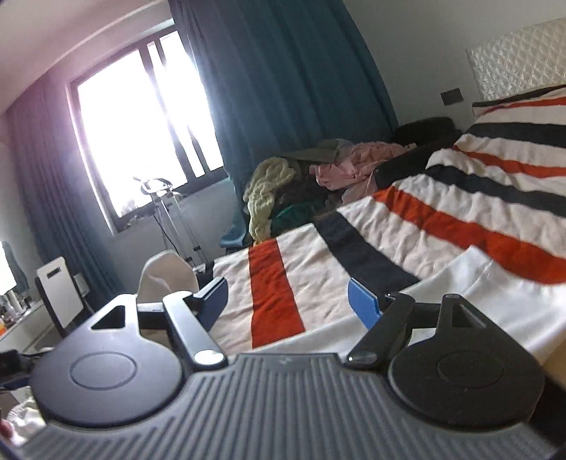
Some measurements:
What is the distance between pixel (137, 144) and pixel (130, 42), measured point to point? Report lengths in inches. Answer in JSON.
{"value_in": 36.9}
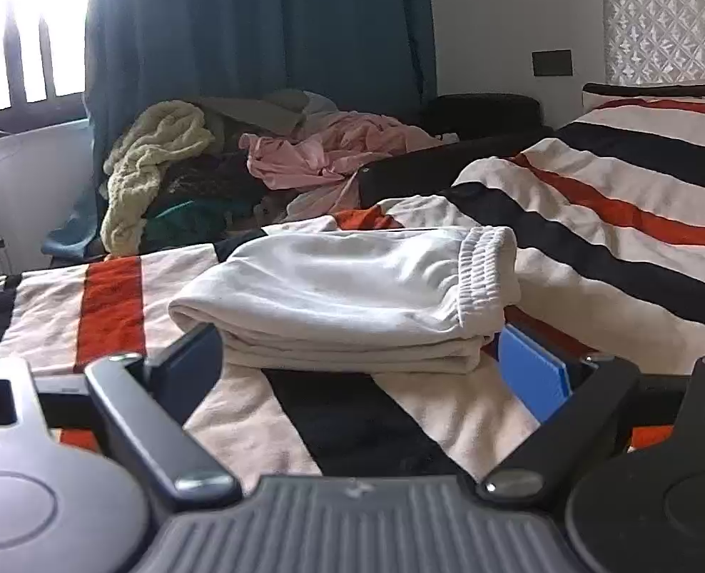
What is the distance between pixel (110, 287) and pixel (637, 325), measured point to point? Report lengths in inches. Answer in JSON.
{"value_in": 26.8}
